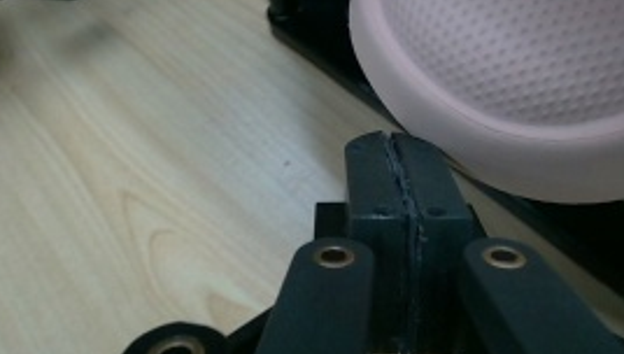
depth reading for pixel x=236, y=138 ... 25.6 centimeters
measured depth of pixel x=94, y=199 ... 25.5 centimeters
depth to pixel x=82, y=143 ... 27.4 centimeters
